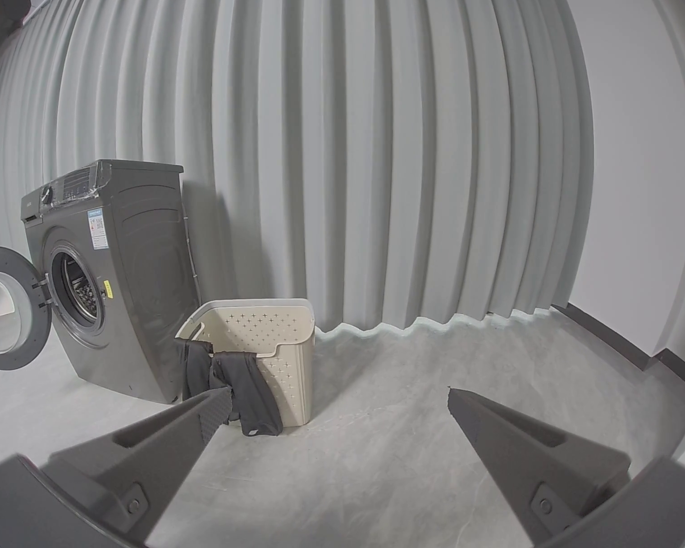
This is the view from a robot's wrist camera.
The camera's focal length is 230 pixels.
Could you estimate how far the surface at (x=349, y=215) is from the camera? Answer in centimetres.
Its depth is about 103.8 centimetres.
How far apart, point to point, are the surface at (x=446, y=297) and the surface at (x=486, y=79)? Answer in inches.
Best guess: 44.0 inches.
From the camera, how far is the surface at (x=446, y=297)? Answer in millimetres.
About 1164 millimetres from the camera.
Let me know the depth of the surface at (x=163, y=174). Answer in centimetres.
It's about 66.0 centimetres away.
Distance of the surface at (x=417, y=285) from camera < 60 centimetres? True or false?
false
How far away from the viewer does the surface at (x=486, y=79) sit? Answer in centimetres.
It's roughly 80.5 centimetres from the lens.
